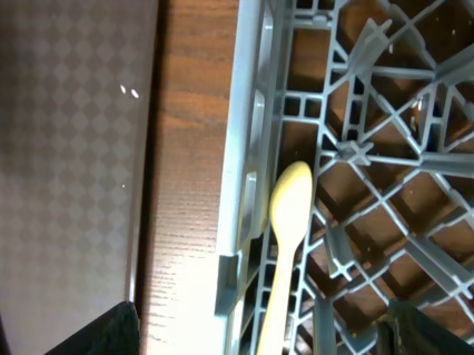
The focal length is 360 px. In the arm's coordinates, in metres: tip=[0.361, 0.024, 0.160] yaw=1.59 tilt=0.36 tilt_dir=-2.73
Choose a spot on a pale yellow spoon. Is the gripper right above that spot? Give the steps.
Pale yellow spoon: at (292, 196)
Spot straight below the gripper: (286, 235)
Gap right in the picture: about 0.003 m
Gap up in the picture: about 0.024 m
Picture right, in the arm's axes = (cos(yaw), sin(yaw)) = (cos(1.59), sin(1.59)) = (-0.019, 1.000)
Picture up, in the arm's axes = (-sin(yaw), cos(yaw)) = (-1.000, -0.019)
Move = gap right * picture right + gap up * picture up = 0.003 * (-0.019, 1.000) + 0.024 * (-1.000, -0.019) = (-0.024, 0.003) m
Goal = tip + move = (0.361, 0.024) + (-0.024, 0.003) = (0.337, 0.027) m
Distance to move = sqrt((-0.024)^2 + 0.003^2) = 0.024 m
Lined up (within 0.02 m)? 0.024 >= 0.02, so no
